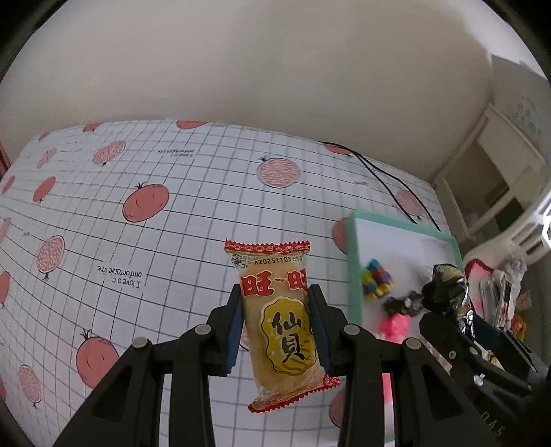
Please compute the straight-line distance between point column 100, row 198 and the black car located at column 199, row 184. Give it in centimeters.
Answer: I don't see the black car anywhere in the frame.
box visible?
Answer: Yes.
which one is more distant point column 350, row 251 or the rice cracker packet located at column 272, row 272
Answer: Point column 350, row 251.
